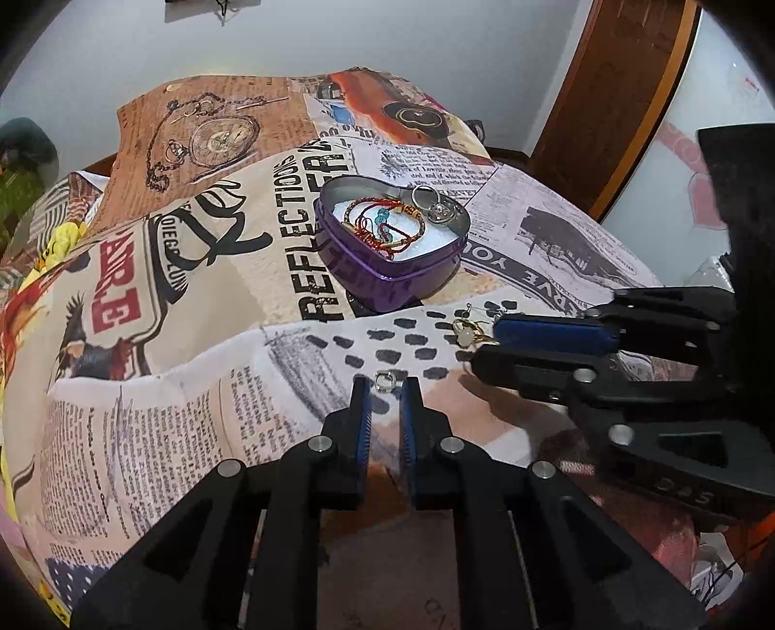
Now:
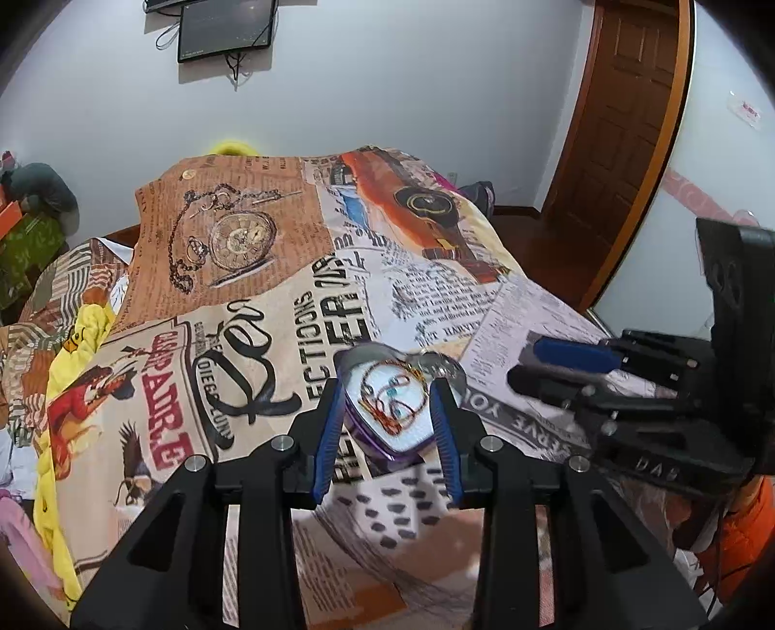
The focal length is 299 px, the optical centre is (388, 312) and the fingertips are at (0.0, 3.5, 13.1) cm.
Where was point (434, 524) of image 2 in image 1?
[441, 377]
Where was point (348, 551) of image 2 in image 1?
[316, 412]
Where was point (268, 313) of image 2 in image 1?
[245, 182]
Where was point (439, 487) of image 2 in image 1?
[443, 332]
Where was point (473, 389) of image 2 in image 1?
[474, 243]
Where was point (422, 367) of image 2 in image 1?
[417, 203]
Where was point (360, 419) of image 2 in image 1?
[341, 243]
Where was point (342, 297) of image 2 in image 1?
[326, 157]
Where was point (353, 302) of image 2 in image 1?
[338, 161]
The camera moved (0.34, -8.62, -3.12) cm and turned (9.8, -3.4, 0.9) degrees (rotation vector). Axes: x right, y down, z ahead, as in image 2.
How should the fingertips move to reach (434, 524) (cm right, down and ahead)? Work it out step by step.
In image 1: (441, 377)
Lens distortion: too large to triangulate
Depth by eye ~ 15.8 cm
Right of the camera ~ 3.0 cm
Down from the camera ~ 13.9 cm
Offset = (right, down, depth) - fingertips = (3.0, 13.9, 15.8) - (0.0, 3.5, 13.1) = (3.0, 10.4, 2.7) cm
If I closed now, would that point be between the fingertips? no
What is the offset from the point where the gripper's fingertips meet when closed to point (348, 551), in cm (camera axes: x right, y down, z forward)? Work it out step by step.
In image 1: (316, 412)
Lens distortion: too large to triangulate
Depth by eye ~ 13.7 cm
Right of the camera ~ -2.4 cm
Down from the camera ~ 14.6 cm
Offset = (right, down, depth) - fingertips = (-2.4, 14.6, 13.7) - (0.0, 3.5, 13.1) = (-2.4, 11.1, 0.6) cm
If I closed now, would that point be between the fingertips? no
